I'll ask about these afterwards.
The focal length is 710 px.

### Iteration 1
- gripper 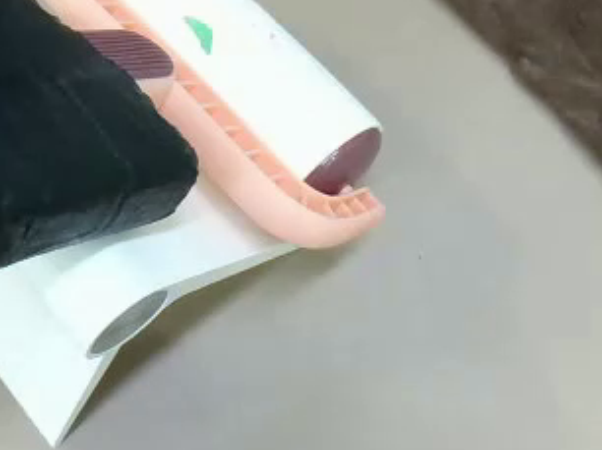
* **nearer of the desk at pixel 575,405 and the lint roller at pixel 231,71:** The lint roller
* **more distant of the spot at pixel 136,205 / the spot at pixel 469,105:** The spot at pixel 469,105
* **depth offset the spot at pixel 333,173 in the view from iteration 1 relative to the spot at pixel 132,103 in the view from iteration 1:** 4.5 centimeters

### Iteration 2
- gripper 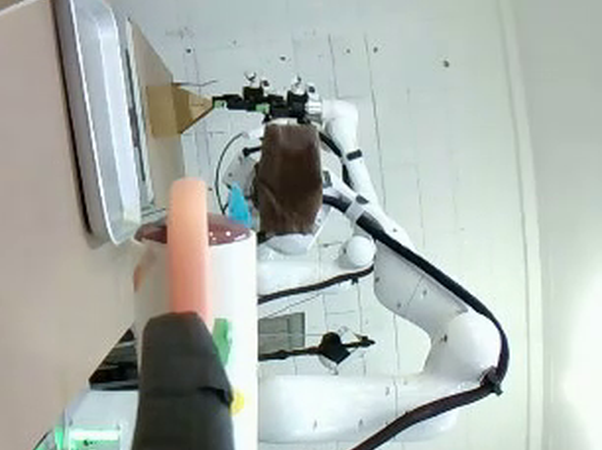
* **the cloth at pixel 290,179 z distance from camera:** 95.4 centimeters
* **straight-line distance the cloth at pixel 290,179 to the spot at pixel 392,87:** 330.2 centimeters

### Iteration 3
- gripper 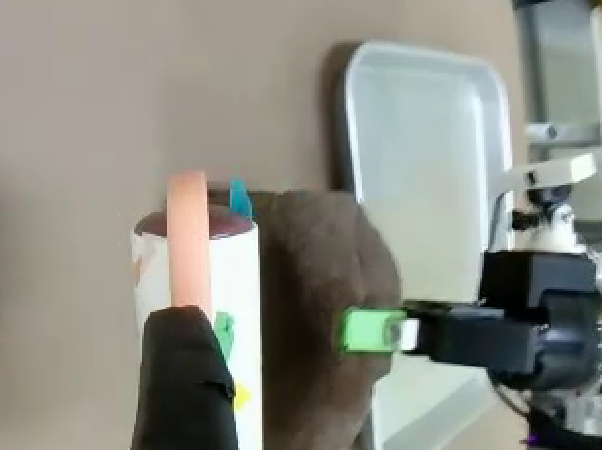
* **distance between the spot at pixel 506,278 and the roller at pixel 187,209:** 25.3 centimeters
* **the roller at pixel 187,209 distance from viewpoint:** 20.3 centimeters
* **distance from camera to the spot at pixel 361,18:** 59.5 centimeters
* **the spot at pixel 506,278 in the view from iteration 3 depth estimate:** 40.3 centimeters
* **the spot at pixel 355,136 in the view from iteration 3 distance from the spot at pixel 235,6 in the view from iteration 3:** 13.4 centimeters
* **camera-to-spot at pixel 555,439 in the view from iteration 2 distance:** 384.2 centimeters
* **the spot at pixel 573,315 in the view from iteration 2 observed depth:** 357.4 centimeters
